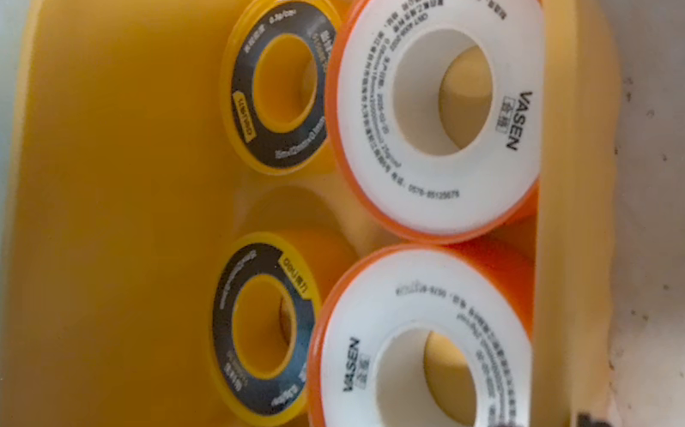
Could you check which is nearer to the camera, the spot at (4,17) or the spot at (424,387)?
The spot at (424,387)
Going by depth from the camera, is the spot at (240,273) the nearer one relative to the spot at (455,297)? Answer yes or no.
No
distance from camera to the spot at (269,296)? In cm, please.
19.8 centimetres
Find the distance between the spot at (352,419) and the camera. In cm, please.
15.8 centimetres
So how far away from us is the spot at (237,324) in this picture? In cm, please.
20.0 centimetres
